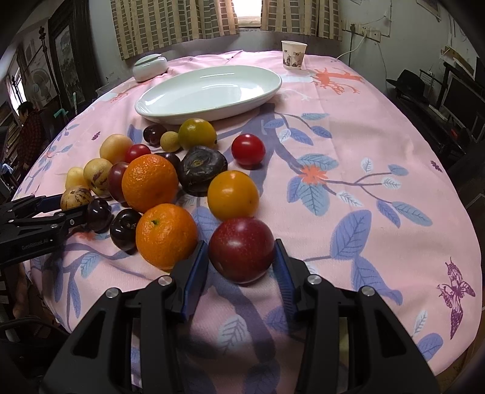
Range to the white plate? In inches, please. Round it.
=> 12 inches
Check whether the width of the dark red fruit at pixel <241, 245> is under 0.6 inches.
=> no
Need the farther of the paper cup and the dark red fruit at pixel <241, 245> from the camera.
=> the paper cup
